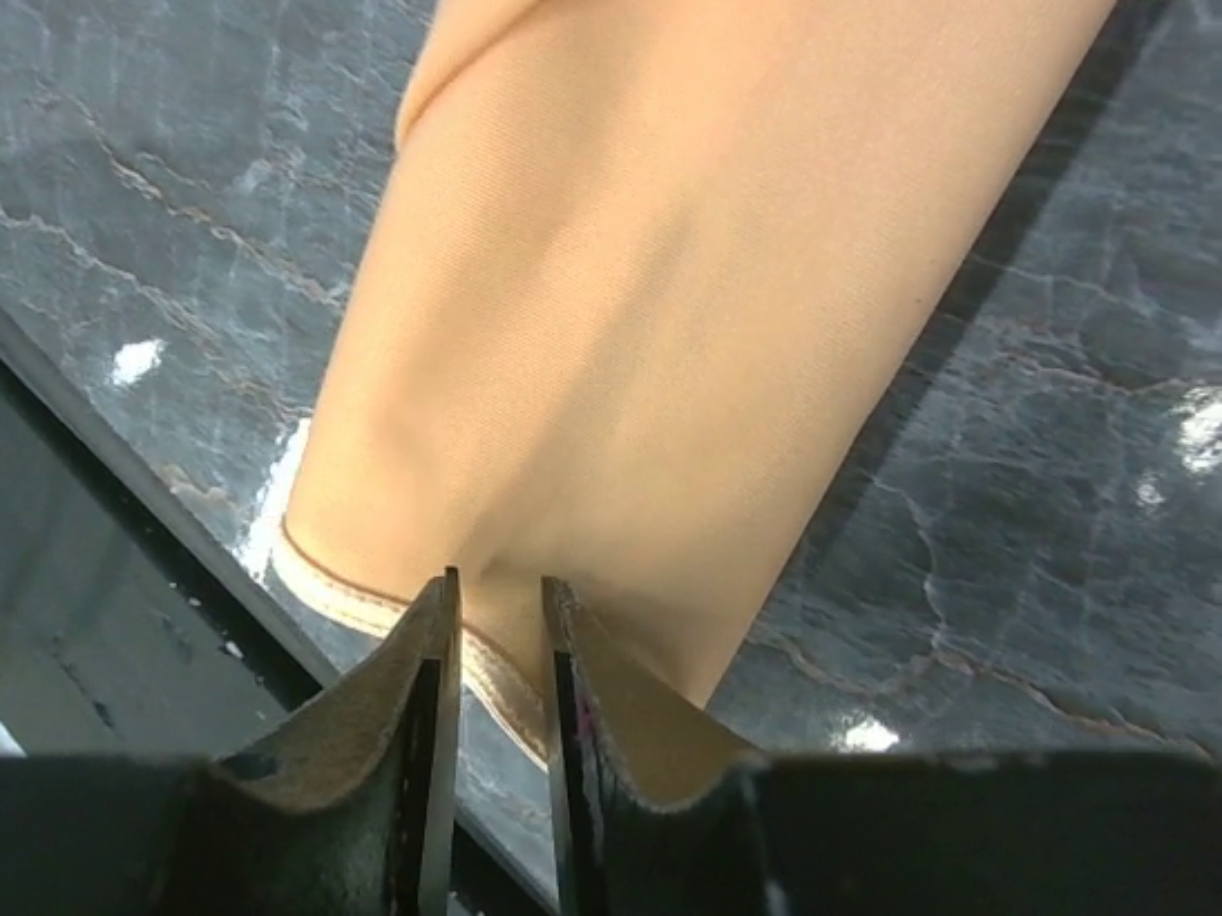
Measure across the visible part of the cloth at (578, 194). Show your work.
Physical span ≈ 8.7 cm
Edges: (407, 94), (890, 376)
Span in the image = √((890 - 407)² + (376 - 94)²) = 559 px
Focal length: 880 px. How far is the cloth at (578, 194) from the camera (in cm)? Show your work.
Distance from the camera = focal length × physical span / span in the image = 880 × 8.7 / 559 = 13.7 cm
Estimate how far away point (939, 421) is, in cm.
12.4
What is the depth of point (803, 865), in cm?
3.9
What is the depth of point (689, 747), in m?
0.079
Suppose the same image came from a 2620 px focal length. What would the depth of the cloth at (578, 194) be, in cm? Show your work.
Distance from the camera = focal length × physical span / span in the image = 2620 × 8.7 / 559 = 40.8 cm
